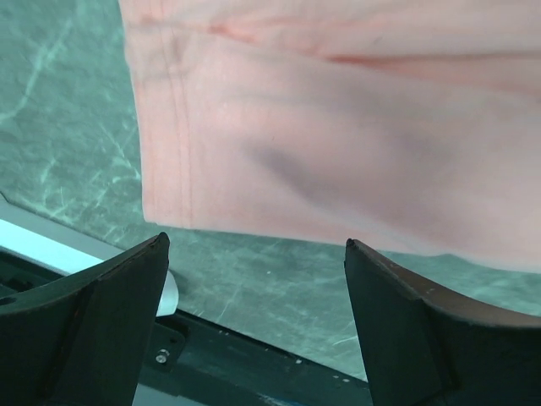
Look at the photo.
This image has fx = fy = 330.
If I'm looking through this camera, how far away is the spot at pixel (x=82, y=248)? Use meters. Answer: 0.266
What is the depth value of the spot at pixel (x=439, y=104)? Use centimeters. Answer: 19.2
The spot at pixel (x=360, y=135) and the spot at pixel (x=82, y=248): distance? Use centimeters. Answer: 23.1
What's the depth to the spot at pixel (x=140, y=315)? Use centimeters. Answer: 11.8
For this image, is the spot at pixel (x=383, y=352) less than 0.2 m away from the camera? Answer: yes
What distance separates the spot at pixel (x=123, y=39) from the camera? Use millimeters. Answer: 197
